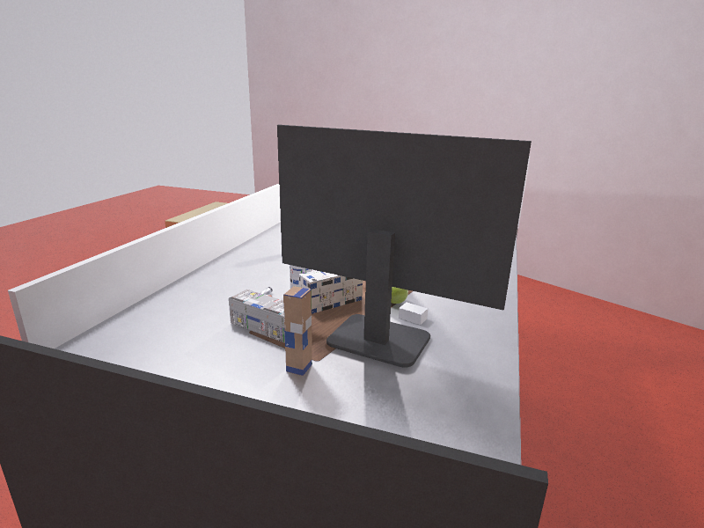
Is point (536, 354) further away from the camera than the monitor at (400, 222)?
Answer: Yes
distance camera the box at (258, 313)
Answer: 1.095 meters
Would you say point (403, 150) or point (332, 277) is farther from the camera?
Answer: Point (332, 277)
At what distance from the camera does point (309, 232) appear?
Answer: 1.086 meters
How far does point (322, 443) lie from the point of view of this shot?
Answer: 0.651 meters
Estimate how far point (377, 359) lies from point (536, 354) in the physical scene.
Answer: 1.959 meters
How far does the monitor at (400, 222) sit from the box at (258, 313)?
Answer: 0.412 meters
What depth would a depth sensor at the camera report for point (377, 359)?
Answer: 1.015 meters
